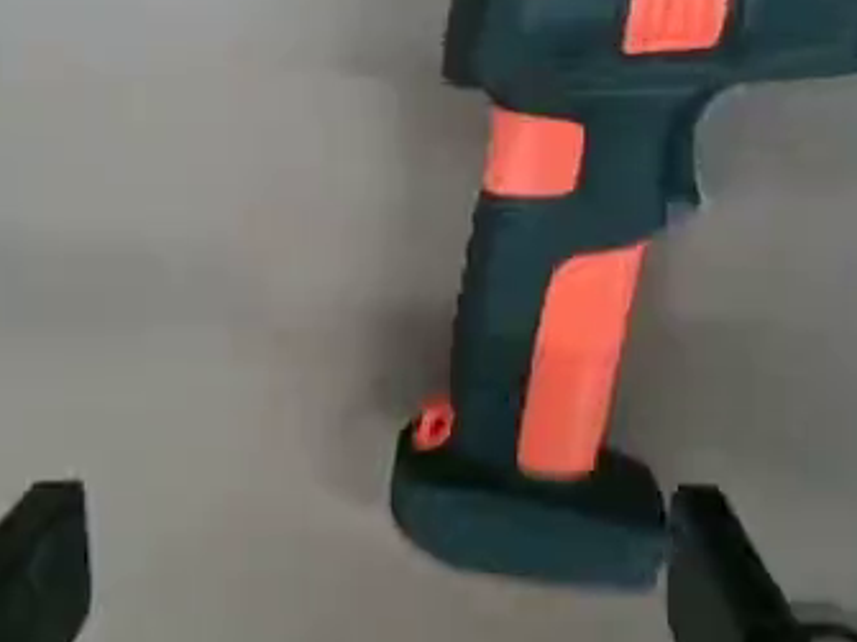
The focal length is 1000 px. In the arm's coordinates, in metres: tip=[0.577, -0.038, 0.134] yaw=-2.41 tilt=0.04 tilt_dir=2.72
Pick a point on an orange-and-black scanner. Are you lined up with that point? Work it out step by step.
Orange-and-black scanner: at (599, 37)
Going straight down, the gripper lands at: (408, 285)
Offset right in the picture ≈ 0.043 m
Offset up in the picture ≈ 0.070 m
Picture right, in the arm's axes = (cos(yaw), sin(yaw)) = (cos(-2.41), sin(-2.41)) = (-0.744, -0.668)
Picture up, in the arm's axes = (-sin(yaw), cos(yaw)) = (0.668, -0.744)
Move = offset right · picture right + offset up · picture up = 0.043 · (-0.744, -0.668) + 0.070 · (0.668, -0.744) = (0.015, -0.081) m
Target = tip + move = (0.577, -0.038) + (0.015, -0.081) = (0.592, -0.119) m
Distance to move = √(0.015² + (-0.081)²) = 0.082 m
Lined up (within 0.02 m)? 0.082 ≥ 0.02, so no
